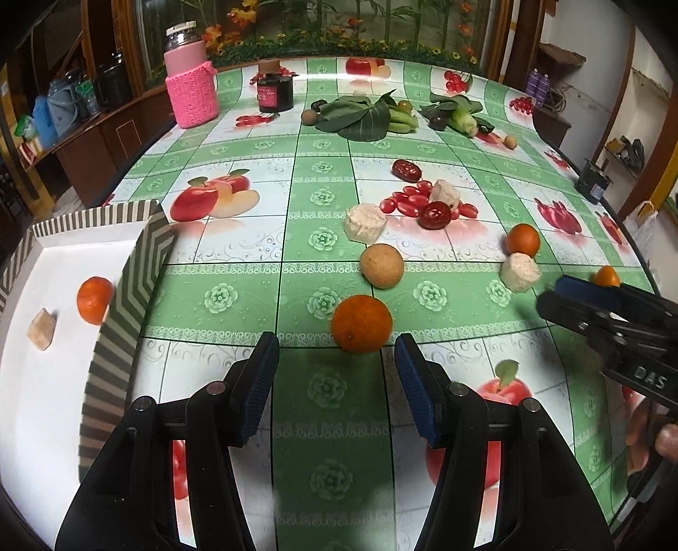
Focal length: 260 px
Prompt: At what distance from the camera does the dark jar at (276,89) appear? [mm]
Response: 311 mm or so.

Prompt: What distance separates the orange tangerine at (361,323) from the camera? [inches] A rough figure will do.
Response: Depth: 5 in.

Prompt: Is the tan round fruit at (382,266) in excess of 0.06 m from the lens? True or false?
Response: True

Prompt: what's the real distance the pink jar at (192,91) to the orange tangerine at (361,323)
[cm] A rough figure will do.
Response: Looks like 41 cm.

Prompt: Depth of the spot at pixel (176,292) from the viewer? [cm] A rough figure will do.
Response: Close to 16 cm.

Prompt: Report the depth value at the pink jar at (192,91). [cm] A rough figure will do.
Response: It's about 28 cm away.

